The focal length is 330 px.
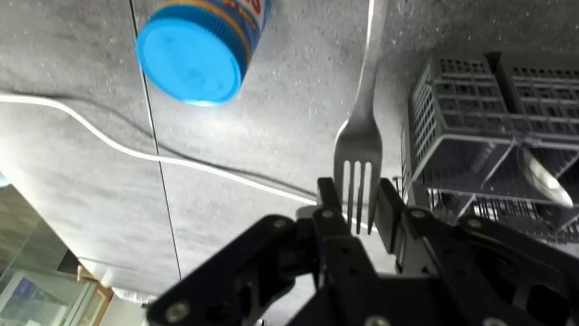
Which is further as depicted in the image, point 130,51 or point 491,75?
point 130,51

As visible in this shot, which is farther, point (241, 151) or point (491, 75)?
point (241, 151)

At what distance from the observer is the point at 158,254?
952 mm

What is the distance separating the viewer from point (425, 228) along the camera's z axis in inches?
4.63

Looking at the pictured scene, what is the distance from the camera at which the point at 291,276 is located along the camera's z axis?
0.122 meters

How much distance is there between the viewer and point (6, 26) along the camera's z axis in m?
0.395

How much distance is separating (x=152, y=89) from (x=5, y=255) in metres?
4.068

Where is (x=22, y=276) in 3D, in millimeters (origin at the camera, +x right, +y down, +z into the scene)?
(-2506, 1055, 3097)

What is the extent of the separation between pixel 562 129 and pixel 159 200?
0.642 m

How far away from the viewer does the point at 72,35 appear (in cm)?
38.6

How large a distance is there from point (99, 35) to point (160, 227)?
1.687 feet

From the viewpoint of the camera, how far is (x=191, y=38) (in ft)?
0.680

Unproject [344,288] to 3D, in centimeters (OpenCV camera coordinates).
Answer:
(1.3, 3.1, 8.1)

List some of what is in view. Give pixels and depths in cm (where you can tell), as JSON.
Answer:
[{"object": "white cable", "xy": [149, 155]}, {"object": "spoon", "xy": [540, 176]}, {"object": "metal fork", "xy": [359, 131], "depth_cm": 16.3}]

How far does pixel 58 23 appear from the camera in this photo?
0.377 meters

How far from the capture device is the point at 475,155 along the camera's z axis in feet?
0.993

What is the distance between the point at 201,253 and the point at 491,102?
0.774 metres

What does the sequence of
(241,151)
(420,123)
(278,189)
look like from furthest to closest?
(278,189) → (241,151) → (420,123)
